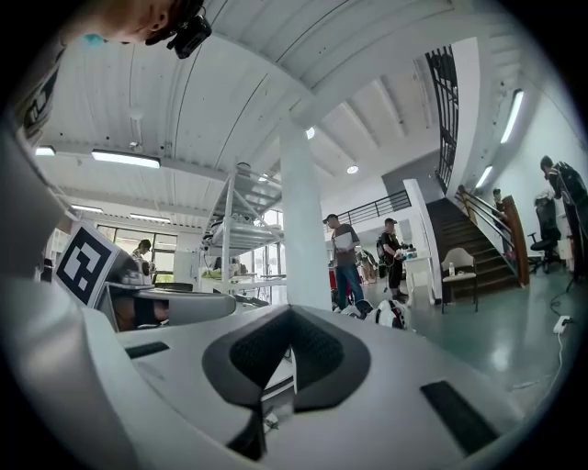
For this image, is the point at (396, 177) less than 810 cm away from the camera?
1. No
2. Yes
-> 2
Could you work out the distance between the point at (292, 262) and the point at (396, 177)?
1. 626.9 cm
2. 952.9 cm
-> 1
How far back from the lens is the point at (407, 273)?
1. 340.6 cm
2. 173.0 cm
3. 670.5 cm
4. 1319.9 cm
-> 2
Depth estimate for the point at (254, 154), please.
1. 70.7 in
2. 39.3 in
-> 1
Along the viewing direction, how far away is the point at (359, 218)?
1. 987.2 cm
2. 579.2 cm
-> 2
